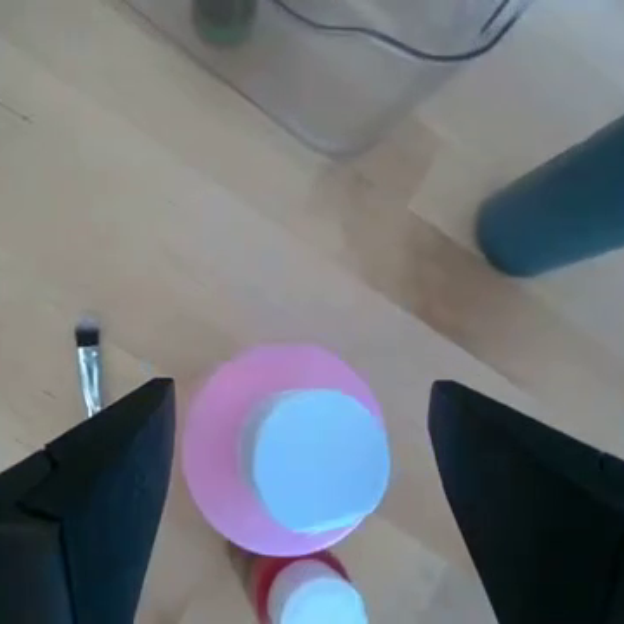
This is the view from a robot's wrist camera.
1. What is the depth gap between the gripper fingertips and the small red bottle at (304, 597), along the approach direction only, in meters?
0.027 meters
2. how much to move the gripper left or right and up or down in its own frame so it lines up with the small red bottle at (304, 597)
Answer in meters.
Right by 0.003 meters, down by 0.080 meters
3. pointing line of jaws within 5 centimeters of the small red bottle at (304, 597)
Nope
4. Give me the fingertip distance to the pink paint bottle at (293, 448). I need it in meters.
0.010 meters
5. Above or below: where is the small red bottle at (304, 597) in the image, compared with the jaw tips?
Below
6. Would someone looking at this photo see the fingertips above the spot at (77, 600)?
Yep
